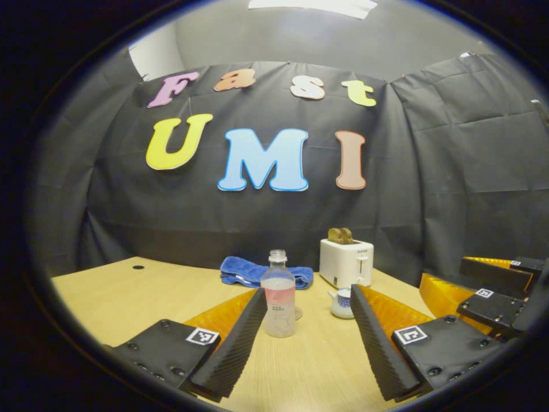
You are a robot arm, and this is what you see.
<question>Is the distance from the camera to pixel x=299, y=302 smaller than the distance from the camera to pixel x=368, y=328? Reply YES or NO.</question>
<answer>NO</answer>
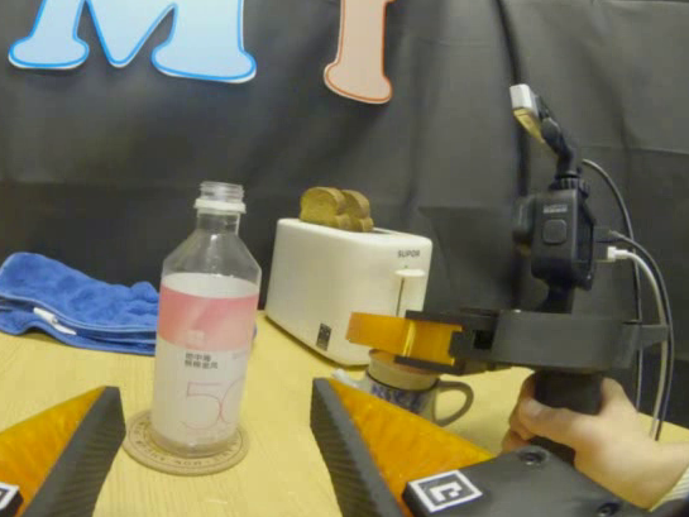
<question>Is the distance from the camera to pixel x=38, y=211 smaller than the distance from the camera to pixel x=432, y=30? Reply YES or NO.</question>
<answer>YES</answer>
